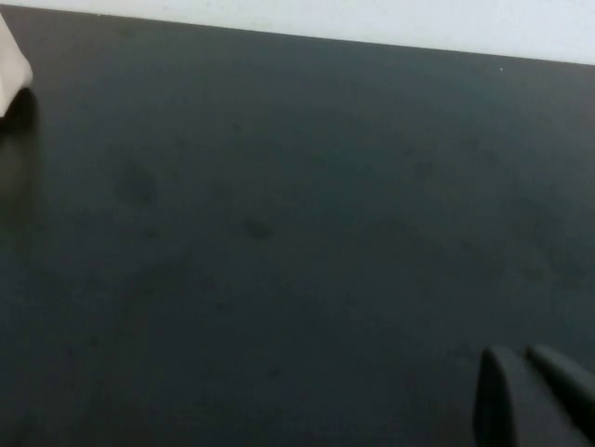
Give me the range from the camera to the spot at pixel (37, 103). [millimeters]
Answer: I'd estimate 377 millimeters.
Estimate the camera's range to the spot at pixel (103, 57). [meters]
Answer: It's 0.432 meters away.
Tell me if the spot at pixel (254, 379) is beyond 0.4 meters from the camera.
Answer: no
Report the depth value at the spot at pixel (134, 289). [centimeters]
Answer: About 27.7 centimeters.
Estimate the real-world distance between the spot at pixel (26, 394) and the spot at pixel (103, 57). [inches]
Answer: 11.3 inches
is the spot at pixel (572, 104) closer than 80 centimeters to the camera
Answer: yes
